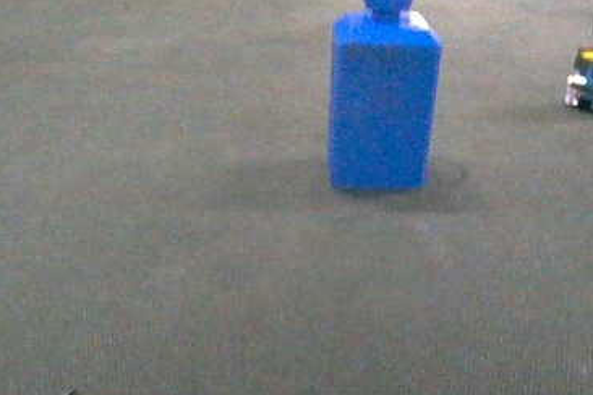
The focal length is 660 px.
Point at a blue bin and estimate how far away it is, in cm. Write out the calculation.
Location: (388, 49)
Endpoints: (333, 84), (436, 88)
Size in the image = √((436 − 333)² + (88 − 84)²) = 103 px
Real size ≈ 4.7 cm
Distance from the camera = focal length × real size ÷ size in the image = 660 × 4.7 ÷ 103 = 30.1 cm
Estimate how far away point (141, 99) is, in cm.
45.6
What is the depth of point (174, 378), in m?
0.210
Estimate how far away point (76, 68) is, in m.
0.533
